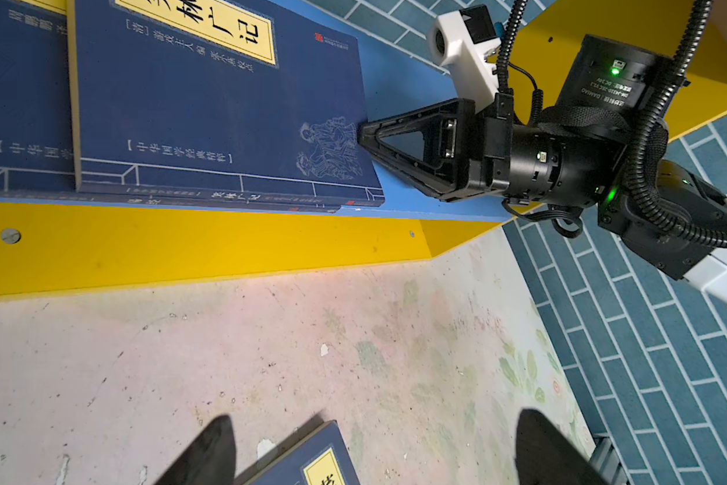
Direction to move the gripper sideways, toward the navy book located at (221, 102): left.
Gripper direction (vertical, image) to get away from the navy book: down.
